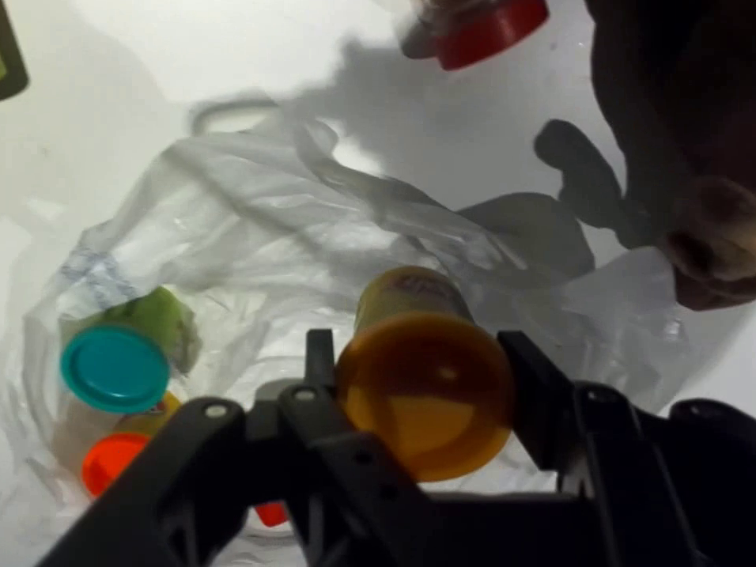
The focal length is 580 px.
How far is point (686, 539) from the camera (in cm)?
7.7
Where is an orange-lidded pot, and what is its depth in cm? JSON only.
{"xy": [423, 364], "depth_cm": 15.2}
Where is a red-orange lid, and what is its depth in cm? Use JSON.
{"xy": [493, 32], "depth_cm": 21.4}
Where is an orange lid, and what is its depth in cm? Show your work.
Location: (117, 449)
Edges: (83, 485), (130, 433)
Apparent span = √((130 − 83)² + (485 − 433)²) = 70 px
Actual span ≈ 3.8 cm
Depth = focal length × actual span / apparent span = 580 × 3.8 / 70 = 31.5 cm
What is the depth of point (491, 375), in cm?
14.9
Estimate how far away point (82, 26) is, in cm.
25.7
